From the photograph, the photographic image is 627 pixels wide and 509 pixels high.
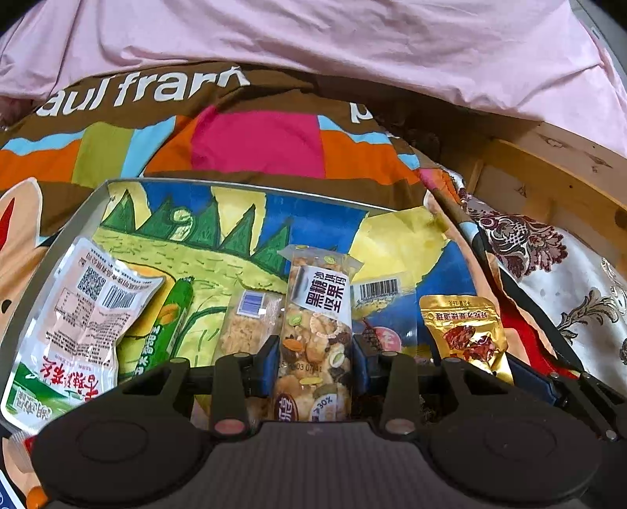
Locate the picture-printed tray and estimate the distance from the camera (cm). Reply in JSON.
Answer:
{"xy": [251, 219], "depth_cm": 26.0}

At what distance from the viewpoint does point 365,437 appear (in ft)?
0.185

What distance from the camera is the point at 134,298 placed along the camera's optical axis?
181mm

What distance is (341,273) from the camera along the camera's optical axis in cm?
16.7

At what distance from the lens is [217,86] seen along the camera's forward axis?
0.290m

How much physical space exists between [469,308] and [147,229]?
0.901 ft

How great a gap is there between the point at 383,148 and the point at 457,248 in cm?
17.0

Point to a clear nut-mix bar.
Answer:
(318, 329)

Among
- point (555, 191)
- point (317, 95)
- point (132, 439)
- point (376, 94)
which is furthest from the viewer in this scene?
point (376, 94)

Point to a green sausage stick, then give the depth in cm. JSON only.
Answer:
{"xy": [167, 325], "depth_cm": 16.9}

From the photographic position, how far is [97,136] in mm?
235

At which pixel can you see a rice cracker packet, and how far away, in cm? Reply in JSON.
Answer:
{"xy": [251, 329], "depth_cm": 17.3}

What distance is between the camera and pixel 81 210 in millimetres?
198

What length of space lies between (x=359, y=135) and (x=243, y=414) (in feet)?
1.170

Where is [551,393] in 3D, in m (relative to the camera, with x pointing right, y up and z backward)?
(0.132, -0.068, -0.111)

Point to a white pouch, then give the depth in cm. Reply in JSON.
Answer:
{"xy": [78, 329], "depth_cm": 15.2}

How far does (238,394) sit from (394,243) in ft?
0.755

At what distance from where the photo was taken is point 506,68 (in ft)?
1.023

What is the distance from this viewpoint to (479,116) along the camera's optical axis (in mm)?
438

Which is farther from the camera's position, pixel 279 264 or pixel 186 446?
pixel 279 264

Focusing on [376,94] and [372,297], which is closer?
[372,297]

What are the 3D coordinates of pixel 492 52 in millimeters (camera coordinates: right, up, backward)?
(292, 362, -306)
